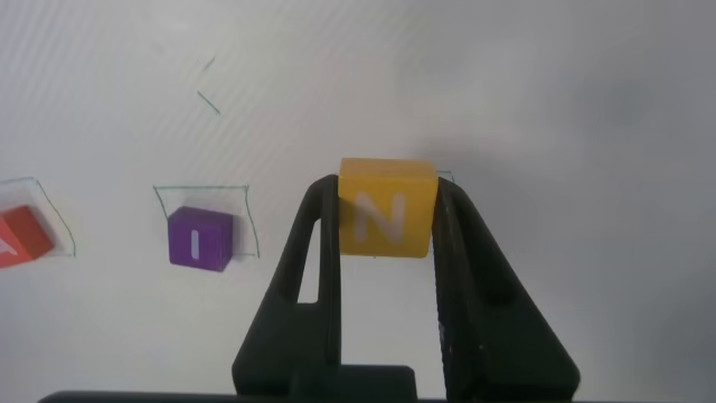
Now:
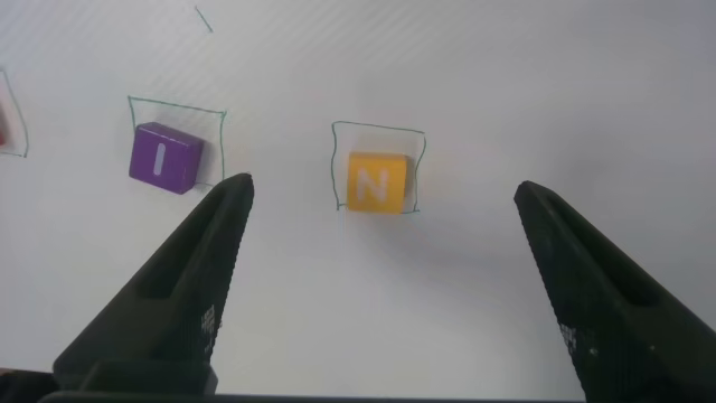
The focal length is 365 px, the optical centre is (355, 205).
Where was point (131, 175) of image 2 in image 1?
[172, 261]
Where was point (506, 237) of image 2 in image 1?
[550, 257]
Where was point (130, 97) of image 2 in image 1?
[155, 188]
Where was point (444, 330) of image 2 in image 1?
hidden
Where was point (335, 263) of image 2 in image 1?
[380, 306]
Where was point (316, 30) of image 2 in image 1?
[321, 92]
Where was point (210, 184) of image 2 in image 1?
[247, 253]
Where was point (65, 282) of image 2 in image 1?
[133, 356]
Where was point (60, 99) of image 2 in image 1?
[93, 200]
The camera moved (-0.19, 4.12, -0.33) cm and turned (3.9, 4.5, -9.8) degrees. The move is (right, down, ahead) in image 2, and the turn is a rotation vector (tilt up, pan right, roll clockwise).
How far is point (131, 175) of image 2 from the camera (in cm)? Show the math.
Match in image 1: (172, 261)
Lens distortion: small
Corrected for the turn = (172, 261) rotated by (-3.9, -4.5, 9.8) degrees = (123, 253)
Parallax in y = 253 - 175 = 78 px
Pixels from centre = 253 - 205 = 48 px
Depth = (focal length × move down - pixels from centre × move ahead) / parallax = (365 × 4.12 - 48 × (-0.33)) / 78 = (1503.8 - (-15.84)) / 78 = 1519.64 / 78 = 19.5 cm
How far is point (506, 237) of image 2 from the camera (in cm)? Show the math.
Match in image 1: (550, 257)
Lens distortion: small
Corrected for the turn = (550, 257) rotated by (-3.9, -4.5, 9.8) degrees = (504, 310)
Parallax in y = 310 - 237 = 73 px
Pixels from centre = 310 - 205 = 105 px
Depth = (focal length × move down - pixels from centre × move ahead) / parallax = (365 × 4.12 - 105 × (-0.33)) / 73 = (1503.8 - (-34.65)) / 73 = 1538.45 / 73 = 21.1 cm
